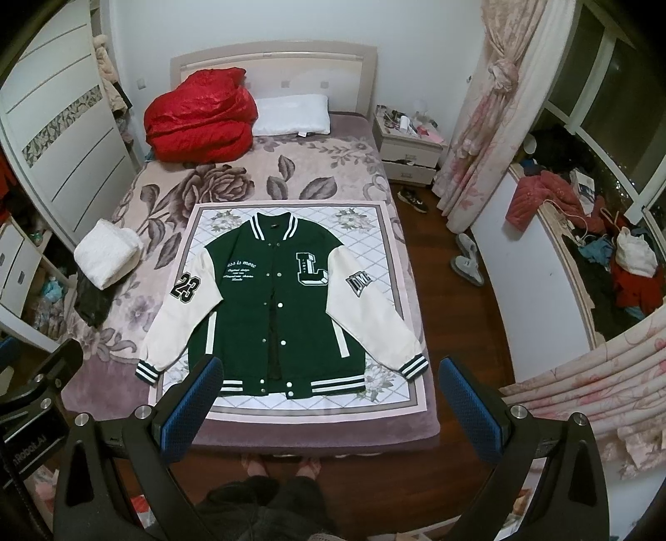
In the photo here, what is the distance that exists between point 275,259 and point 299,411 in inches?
20.00

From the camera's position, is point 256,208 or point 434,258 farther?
point 434,258

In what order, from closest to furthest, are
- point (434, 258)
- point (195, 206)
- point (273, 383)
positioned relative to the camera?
1. point (273, 383)
2. point (195, 206)
3. point (434, 258)

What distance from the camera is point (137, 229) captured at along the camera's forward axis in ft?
2.92

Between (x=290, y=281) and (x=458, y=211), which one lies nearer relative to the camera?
(x=290, y=281)

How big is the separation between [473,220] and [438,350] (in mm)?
939

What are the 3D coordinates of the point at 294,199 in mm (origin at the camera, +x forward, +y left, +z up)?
(1044, 173, 360)

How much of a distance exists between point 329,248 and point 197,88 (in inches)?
44.92

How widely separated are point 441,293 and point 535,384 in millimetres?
762

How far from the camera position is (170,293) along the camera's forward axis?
29.63 inches

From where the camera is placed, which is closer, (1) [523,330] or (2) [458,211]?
(1) [523,330]

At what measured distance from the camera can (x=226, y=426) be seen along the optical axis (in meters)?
0.58

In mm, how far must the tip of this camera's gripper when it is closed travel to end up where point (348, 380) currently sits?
606

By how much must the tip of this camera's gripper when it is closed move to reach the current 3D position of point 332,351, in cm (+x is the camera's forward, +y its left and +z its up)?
(59.0, 0.6, -16.2)

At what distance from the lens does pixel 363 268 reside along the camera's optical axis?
89.4 cm

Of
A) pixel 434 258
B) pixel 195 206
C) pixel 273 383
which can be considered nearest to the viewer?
pixel 273 383

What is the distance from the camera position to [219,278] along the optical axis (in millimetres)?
801

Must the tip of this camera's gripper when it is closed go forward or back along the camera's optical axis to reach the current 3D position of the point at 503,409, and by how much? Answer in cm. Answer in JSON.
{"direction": "back", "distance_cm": 5.6}

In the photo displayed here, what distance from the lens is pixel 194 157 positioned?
1.05 metres

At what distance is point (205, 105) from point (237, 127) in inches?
8.91

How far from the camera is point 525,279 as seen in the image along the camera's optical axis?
1096 mm

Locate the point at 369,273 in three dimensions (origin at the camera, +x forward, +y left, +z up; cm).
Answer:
(88.6, -12.4, 3.2)

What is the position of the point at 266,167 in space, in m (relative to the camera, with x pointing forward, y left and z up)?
(1.144, 0.337, 0.572)

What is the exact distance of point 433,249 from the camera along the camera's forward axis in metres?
1.56

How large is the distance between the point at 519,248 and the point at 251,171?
148.9 centimetres

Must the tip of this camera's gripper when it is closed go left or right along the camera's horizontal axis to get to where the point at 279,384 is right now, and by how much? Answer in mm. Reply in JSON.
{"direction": "left", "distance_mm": 153}

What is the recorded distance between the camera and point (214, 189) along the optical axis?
1042mm
